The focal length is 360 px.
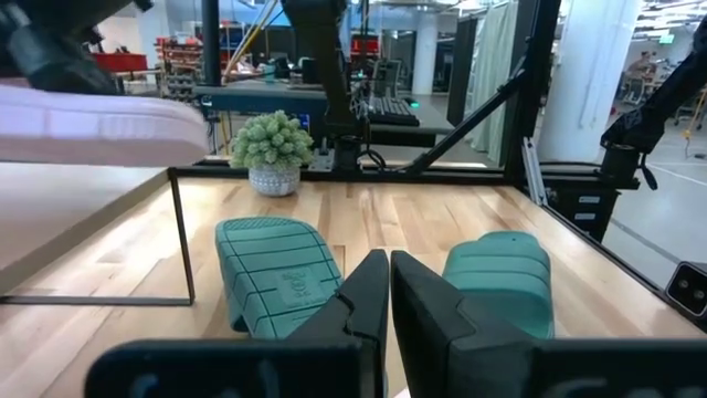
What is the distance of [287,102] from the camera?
957mm

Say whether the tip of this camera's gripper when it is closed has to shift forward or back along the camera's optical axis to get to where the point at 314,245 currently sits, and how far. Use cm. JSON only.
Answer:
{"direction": "forward", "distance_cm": 24.8}

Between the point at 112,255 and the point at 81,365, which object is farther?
the point at 112,255

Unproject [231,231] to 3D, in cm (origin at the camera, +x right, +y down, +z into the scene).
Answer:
(-12.5, 3.0, 35.7)

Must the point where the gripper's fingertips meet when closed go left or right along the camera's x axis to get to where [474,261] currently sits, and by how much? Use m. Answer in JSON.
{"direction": "right", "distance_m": 0.103}

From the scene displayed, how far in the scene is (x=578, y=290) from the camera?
1.341ft

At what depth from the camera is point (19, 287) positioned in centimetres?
38.1

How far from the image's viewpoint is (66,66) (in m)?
0.190

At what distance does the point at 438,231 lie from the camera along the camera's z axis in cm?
53.7

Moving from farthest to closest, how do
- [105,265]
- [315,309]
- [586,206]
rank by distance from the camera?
[586,206], [105,265], [315,309]

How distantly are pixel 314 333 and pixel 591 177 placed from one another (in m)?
0.852

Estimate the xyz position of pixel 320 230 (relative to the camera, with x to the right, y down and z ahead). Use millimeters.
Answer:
(-53, 42, 529)

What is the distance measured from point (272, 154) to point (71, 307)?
339mm

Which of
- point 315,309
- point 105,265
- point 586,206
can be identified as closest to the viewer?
point 315,309

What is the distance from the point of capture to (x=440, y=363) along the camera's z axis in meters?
0.062

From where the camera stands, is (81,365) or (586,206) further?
(586,206)

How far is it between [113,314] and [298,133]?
389 millimetres

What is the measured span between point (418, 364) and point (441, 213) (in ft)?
1.777

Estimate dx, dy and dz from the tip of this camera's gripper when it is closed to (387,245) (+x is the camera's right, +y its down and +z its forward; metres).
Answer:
(0.032, 0.041, 0.381)

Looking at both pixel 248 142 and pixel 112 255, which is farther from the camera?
pixel 248 142

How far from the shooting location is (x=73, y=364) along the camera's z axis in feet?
0.944

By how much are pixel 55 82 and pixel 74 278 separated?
1.001 ft

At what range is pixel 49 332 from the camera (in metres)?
0.321

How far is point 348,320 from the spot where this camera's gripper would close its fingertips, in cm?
4.7

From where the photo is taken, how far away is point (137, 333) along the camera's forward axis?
12.67 inches

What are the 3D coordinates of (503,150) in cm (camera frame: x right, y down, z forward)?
(30.8, -10.7, 74.8)

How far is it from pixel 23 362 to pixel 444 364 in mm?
381
